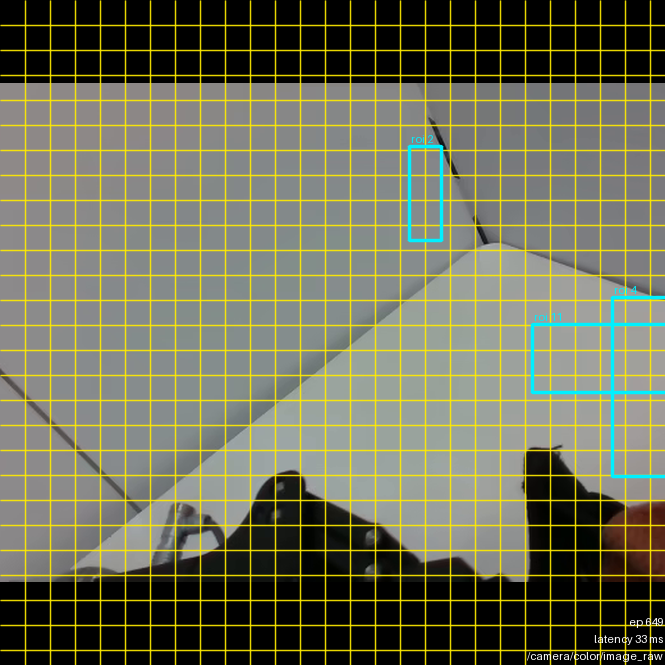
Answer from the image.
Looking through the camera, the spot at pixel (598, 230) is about 23.2 in away.
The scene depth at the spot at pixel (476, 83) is 23.9 in.
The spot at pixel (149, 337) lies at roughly 24.9 in from the camera.
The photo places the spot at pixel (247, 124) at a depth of 24.2 in.
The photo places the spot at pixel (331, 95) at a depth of 25.1 in.
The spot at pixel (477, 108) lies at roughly 24.6 in from the camera.
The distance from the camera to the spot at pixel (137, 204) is 23.5 in.
